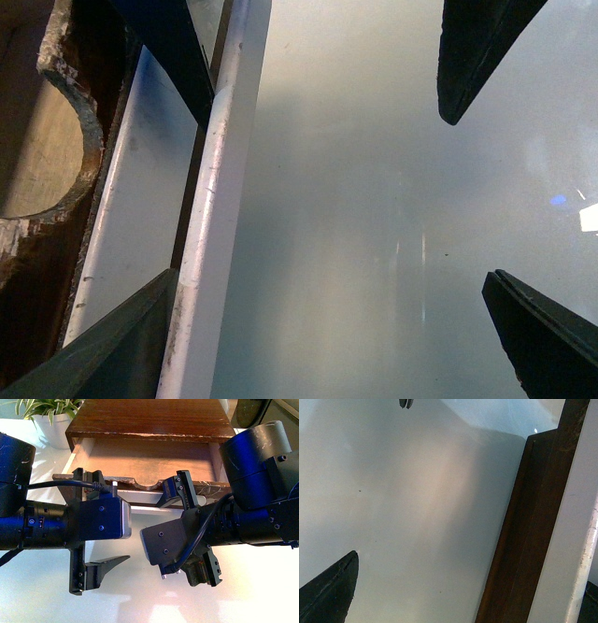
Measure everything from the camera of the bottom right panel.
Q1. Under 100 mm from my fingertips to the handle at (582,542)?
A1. Yes

